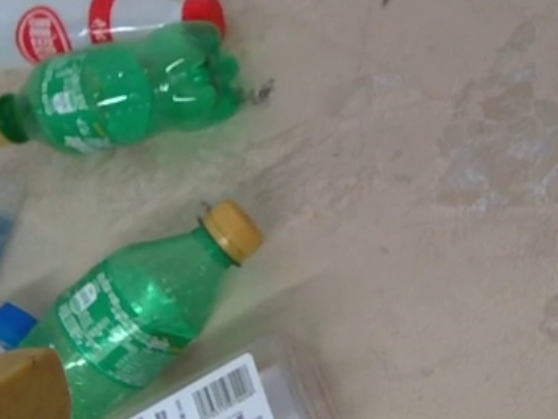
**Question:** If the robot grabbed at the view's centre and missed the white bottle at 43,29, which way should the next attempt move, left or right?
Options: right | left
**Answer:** left

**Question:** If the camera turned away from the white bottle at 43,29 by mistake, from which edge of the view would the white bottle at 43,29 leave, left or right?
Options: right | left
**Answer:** left

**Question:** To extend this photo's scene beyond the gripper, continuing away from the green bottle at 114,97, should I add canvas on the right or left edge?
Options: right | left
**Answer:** right

